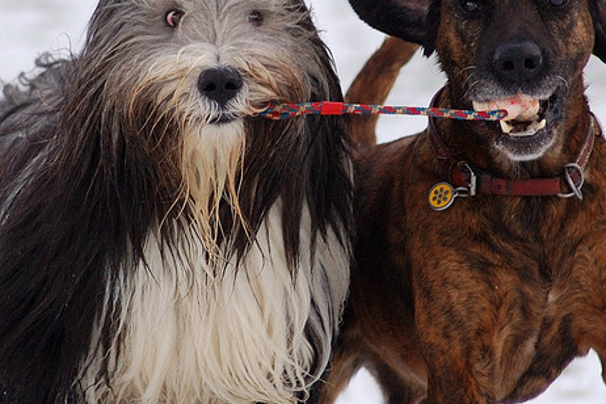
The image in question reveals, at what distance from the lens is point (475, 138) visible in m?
8.76

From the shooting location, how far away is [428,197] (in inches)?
344

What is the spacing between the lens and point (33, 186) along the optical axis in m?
8.44

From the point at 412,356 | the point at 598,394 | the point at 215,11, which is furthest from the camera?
the point at 598,394

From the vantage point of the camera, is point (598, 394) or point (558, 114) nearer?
point (558, 114)

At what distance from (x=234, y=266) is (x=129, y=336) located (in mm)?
324

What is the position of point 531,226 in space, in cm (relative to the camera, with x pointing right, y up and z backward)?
(61, -6, -850)

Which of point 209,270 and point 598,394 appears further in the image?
point 598,394

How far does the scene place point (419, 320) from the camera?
847 cm

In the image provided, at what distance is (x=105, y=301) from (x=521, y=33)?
1335mm

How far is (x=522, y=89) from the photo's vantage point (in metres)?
8.39

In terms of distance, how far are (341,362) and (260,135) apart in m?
2.04

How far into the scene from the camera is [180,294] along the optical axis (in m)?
8.19

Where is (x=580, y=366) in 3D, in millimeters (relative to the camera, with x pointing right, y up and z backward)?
(1706, -1013, -19467)

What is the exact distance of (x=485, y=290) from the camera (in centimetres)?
838

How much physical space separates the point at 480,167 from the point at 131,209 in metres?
1.09

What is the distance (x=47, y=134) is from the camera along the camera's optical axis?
887cm

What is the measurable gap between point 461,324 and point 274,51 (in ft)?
3.20

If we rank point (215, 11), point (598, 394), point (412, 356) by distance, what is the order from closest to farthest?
point (215, 11) → point (412, 356) → point (598, 394)

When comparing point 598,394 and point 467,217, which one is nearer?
point 467,217

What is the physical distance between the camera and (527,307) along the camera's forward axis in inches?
334

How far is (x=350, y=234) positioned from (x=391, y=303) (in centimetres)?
34

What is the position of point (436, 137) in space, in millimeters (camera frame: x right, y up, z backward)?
(376, 183, -8950)
